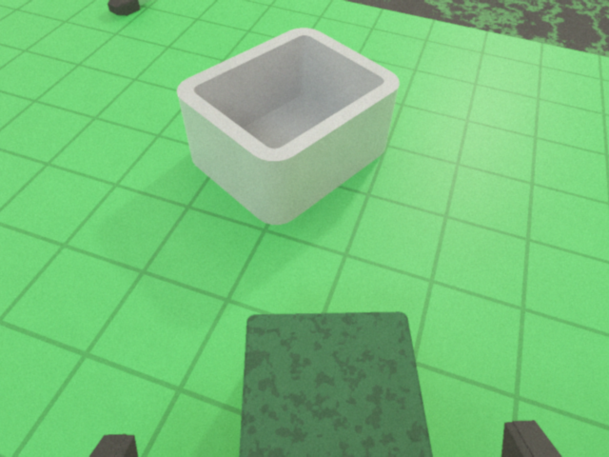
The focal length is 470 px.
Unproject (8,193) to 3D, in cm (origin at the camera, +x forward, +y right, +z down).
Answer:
(23.7, -14.6, -1.7)

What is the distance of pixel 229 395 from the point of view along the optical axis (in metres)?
0.178

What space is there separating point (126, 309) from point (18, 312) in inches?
1.69

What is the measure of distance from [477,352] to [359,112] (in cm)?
11.7

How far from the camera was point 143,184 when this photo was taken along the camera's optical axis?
0.799 ft

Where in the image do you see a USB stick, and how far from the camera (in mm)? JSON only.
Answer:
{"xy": [125, 7], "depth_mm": 340}

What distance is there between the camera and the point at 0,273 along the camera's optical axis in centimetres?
20.9

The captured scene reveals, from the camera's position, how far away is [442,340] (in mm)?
193

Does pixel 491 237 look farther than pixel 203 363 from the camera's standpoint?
Yes

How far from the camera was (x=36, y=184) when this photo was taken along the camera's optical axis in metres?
0.242

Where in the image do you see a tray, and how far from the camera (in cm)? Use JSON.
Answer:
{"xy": [280, 111], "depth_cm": 27.8}

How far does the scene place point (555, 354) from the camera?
190mm

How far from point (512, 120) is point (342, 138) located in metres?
0.131

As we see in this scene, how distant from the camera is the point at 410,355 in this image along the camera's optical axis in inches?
5.98

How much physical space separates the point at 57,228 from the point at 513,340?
0.211m

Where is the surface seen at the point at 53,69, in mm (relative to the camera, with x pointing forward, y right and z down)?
(302, -158, -100)

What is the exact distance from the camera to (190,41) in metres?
0.328

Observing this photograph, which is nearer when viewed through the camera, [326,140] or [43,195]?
[326,140]
